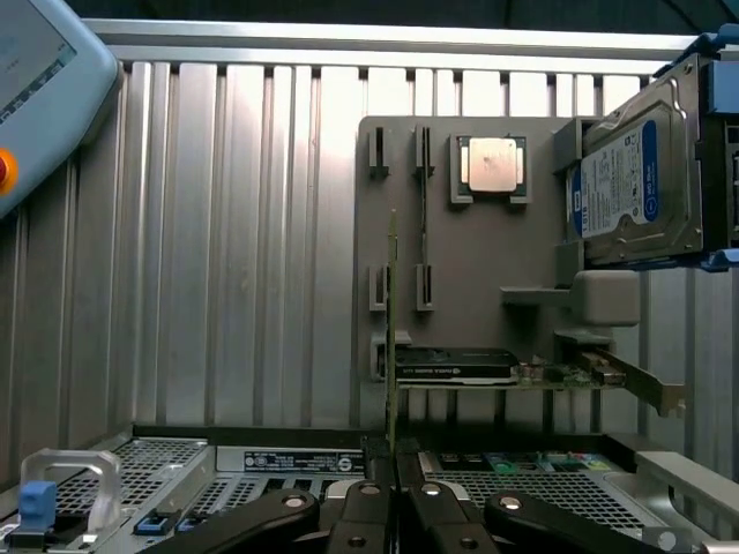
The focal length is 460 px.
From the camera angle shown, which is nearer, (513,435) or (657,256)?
(657,256)

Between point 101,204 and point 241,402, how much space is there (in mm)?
201

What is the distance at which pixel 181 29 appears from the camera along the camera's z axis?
379mm

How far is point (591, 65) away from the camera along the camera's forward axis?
1.256ft

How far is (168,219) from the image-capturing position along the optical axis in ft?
1.226

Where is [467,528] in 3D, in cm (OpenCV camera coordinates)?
(1.9, 4.9, 8.9)

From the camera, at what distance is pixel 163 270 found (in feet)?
1.220

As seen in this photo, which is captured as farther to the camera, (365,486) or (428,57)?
(428,57)

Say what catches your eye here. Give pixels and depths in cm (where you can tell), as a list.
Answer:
- teach pendant [45, 81]: 34.1 cm
- silver hard drive [634, 184]: 27.4 cm
- holder [463, 266]: 36.8 cm
- ram [393, 334]
- square CPU chip [491, 163]: 35.7 cm
- expansion card [463, 367]: 29.4 cm

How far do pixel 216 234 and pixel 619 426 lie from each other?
36.7 centimetres

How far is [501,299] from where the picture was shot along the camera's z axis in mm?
369

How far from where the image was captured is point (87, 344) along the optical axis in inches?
14.54

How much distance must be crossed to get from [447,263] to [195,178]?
219mm

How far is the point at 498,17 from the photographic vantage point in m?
1.291

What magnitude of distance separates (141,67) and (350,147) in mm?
188

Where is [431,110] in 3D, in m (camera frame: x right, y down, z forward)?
(0.053, -0.145, 0.381)

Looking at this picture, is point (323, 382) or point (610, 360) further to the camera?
point (323, 382)

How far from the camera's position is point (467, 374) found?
29.4cm
